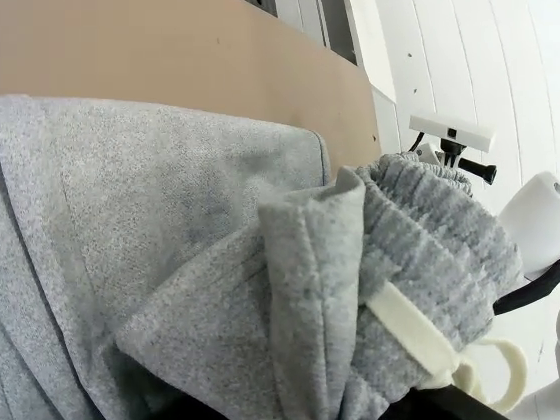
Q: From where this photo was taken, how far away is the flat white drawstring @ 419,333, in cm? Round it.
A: 8 centimetres
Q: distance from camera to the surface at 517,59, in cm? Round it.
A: 131 centimetres
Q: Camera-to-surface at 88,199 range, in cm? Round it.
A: 12 centimetres
